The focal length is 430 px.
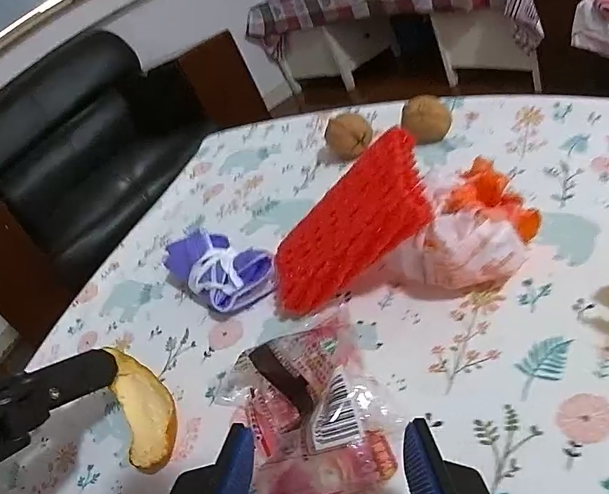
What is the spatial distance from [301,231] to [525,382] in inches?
5.27

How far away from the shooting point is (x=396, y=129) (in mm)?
202

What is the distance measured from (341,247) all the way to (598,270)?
4.83 inches

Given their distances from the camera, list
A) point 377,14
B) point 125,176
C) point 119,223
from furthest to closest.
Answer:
1. point 377,14
2. point 125,176
3. point 119,223

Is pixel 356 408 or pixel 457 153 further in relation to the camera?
pixel 457 153

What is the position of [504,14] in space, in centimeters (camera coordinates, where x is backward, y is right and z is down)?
(-112.3, 60.5, -76.9)

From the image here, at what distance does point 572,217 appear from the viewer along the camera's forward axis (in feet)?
0.650

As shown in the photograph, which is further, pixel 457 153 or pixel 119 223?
pixel 119 223

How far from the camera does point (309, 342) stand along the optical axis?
170 mm

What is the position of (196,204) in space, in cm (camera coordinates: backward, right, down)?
(-37.6, -9.6, -3.9)

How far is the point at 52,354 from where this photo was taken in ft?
0.954

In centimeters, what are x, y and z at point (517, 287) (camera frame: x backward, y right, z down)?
(-18.1, 9.7, 1.6)

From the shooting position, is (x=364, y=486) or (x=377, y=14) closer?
(x=364, y=486)

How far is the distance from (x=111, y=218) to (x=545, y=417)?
1.049 m

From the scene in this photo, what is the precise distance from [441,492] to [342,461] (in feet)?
0.214

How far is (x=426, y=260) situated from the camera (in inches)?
7.22

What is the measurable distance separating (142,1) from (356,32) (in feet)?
3.158

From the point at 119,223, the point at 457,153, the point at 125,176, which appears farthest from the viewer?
the point at 125,176

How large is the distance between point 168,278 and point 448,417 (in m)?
0.223

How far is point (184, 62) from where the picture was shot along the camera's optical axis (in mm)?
1008

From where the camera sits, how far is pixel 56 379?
0.168 metres

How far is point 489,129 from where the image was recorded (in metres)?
0.285

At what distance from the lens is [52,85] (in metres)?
1.241
